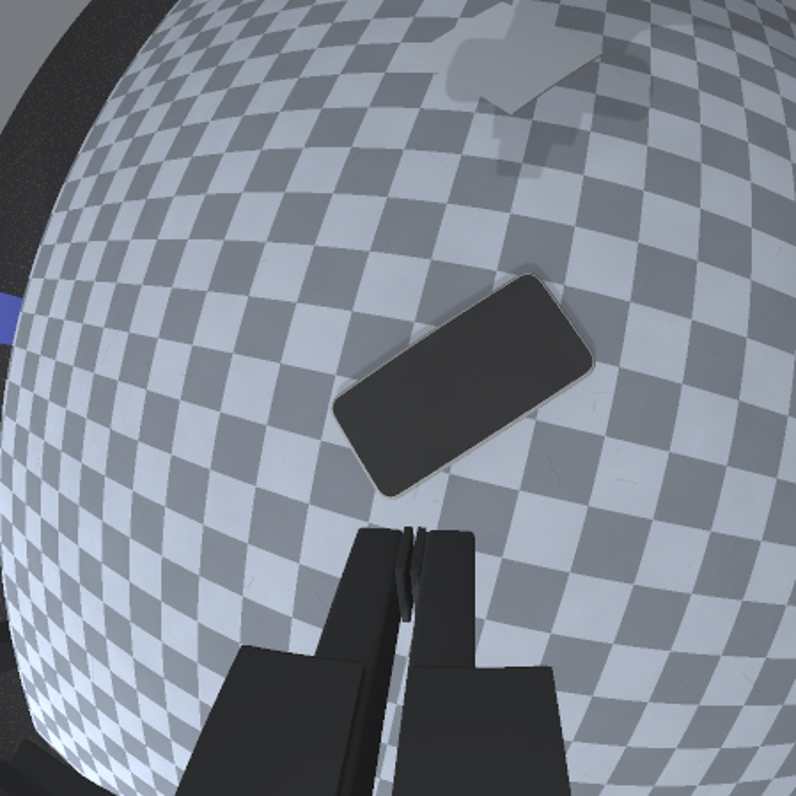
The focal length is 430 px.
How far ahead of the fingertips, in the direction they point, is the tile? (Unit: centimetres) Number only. 26.2
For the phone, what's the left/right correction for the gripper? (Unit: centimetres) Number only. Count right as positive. +0.7
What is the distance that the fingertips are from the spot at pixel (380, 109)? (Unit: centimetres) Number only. 31.5
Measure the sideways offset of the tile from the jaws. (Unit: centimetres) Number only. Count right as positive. +4.0
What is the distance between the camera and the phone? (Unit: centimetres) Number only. 23.9
